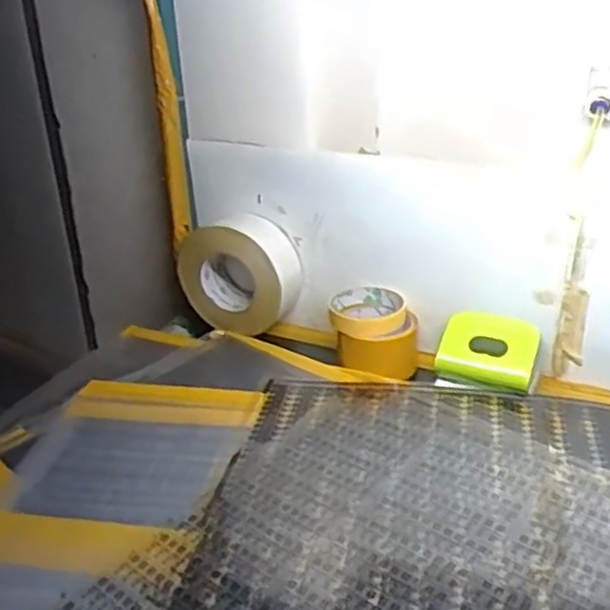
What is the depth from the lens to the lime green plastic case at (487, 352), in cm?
75.8
